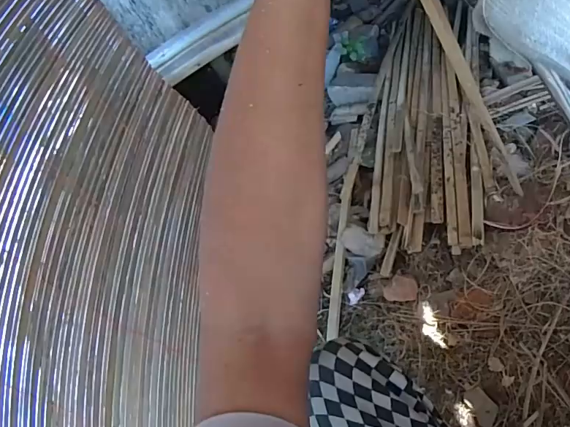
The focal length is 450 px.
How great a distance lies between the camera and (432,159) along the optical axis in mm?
997

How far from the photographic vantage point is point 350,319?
943 mm

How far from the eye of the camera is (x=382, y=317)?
0.899m

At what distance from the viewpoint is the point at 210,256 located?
26.9 centimetres

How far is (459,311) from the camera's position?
80.8cm

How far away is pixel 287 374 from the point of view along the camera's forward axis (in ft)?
0.847

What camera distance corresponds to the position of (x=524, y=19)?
8.99 inches

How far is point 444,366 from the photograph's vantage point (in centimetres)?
76.6

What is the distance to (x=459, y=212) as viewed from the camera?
0.883 metres
